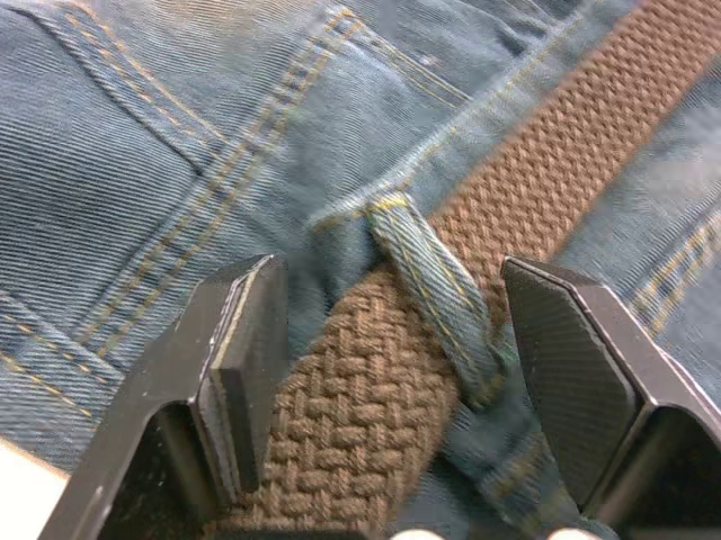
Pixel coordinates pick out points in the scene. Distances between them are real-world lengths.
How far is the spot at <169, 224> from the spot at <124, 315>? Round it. 2 cm.
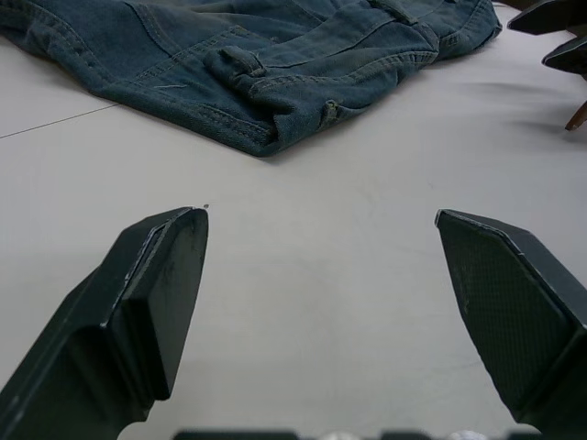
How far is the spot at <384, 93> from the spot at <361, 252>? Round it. 18 cm.
